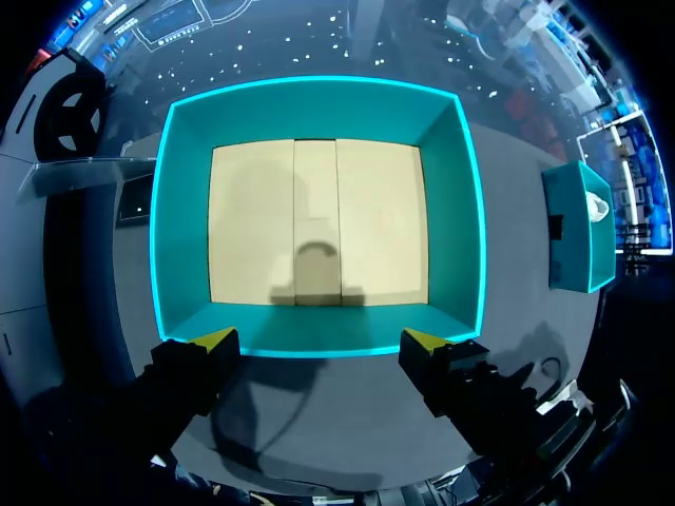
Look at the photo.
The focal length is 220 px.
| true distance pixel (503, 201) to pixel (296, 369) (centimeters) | 51.2 |
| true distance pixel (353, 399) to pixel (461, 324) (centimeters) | 24.1 |
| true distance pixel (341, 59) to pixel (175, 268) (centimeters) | 48.8 |
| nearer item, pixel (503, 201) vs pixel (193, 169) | pixel (193, 169) |
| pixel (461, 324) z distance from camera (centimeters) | 23.0 |
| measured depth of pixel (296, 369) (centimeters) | 33.7 |
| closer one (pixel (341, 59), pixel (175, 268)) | pixel (175, 268) |
